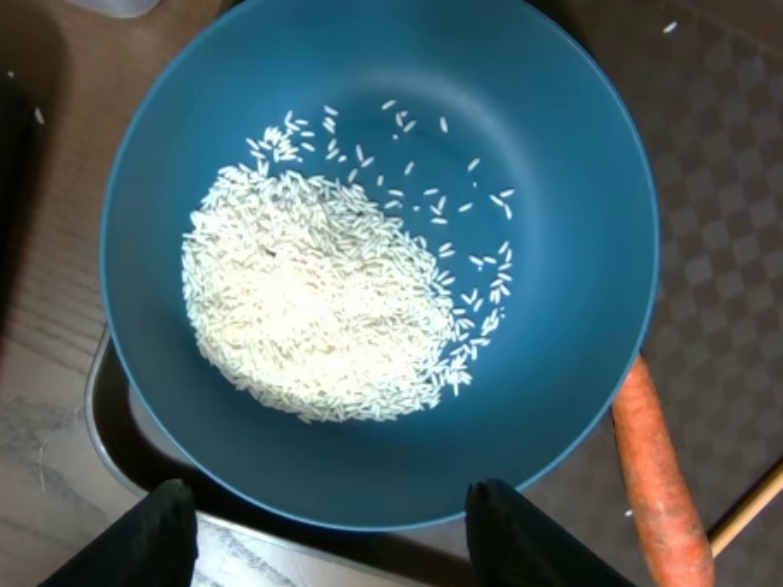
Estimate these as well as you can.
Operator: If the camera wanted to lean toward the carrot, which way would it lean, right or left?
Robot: right
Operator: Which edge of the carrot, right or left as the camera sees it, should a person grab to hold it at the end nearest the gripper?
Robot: left
